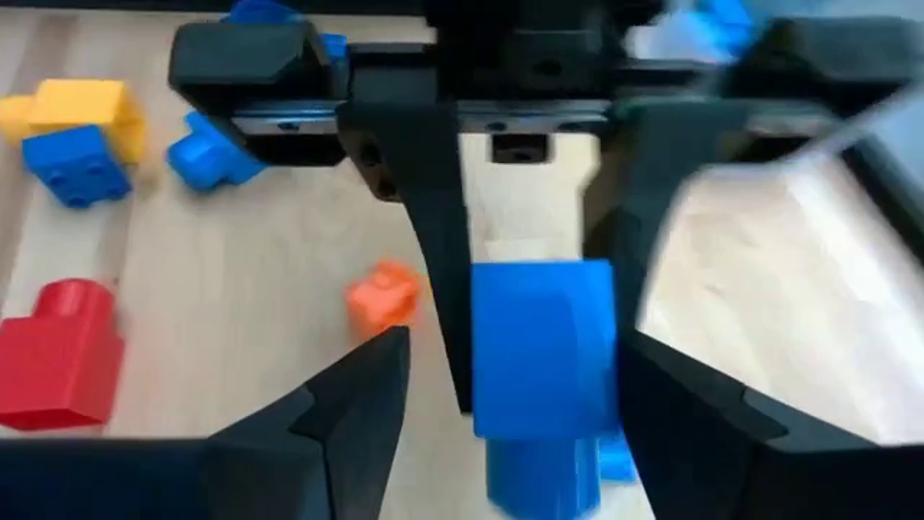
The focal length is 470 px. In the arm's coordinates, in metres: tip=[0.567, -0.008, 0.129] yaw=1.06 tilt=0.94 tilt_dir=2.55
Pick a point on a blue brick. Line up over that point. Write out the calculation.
Blue brick: pixel (543, 305)
Spot straight below the gripper: (509, 341)
Offset right in the image ≈ 0.008 m
Offset up in the image ≈ 0.007 m
Image right, in the arm's axes = (cos(yaw), sin(yaw)) = (cos(1.06), sin(1.06)) = (0.489, 0.872)
Image up, in the arm's axes = (-sin(yaw), cos(yaw)) = (-0.872, 0.489)
Move = offset right × image right + offset up × image up = 0.008 × (0.489, 0.872) + 0.007 × (-0.872, 0.489) = (-0.002, 0.010) m
Goal = tip + move = (0.567, -0.008) + (-0.002, 0.010) = (0.565, 0.002) m
Distance to move = √((-0.002)² + 0.010²) = 0.010 m
Already lined up (within 0.02 m)? 0.010 < 0.02, so yes
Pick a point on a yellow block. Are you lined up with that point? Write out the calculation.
Yellow block: pixel (72, 103)
Spot straight below the gripper: (509, 341)
Offset right in the image ≈ -0.204 m
Offset up in the image ≈ 0.153 m
Image right, in the arm's axes = (cos(yaw), sin(yaw)) = (cos(1.06), sin(1.06)) = (0.489, 0.872)
Image up, in the arm's axes = (-sin(yaw), cos(yaw)) = (-0.872, 0.489)
Move = offset right × image right + offset up × image up = -0.204 × (0.489, 0.872) + 0.153 × (-0.872, 0.489) = (-0.233, -0.103) m
Goal = tip + move = (0.567, -0.008) + (-0.233, -0.103) = (0.334, -0.111) m
Distance to move = √((-0.233)² + (-0.103)²) = 0.255 m
Lined up (within 0.02 m)? 0.255 ≥ 0.02, so no
